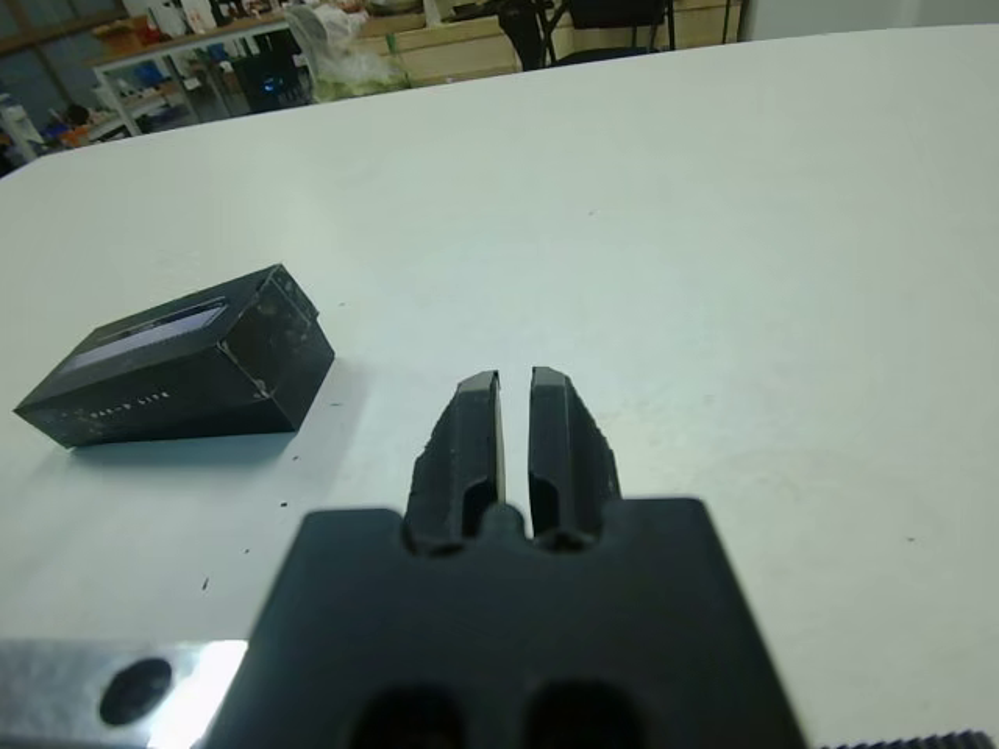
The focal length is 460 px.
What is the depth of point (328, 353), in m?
0.212
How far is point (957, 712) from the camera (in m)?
0.096
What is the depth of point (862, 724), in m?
0.098
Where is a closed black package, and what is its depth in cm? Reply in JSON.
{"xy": [172, 367], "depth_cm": 16.1}
